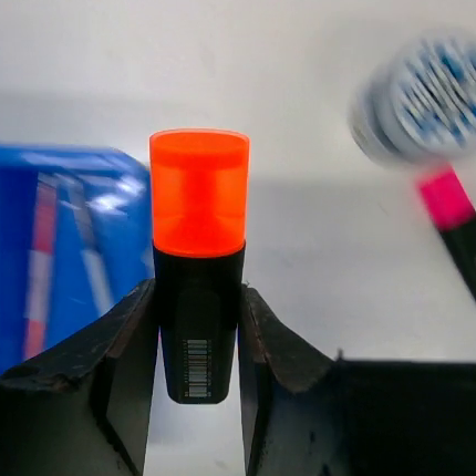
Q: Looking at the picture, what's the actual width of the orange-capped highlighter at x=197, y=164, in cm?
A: 2.6 centimeters.
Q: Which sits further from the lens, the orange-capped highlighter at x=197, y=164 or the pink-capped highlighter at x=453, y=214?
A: The pink-capped highlighter.
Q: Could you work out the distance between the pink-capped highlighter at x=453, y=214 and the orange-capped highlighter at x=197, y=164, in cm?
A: 24.3 centimeters.
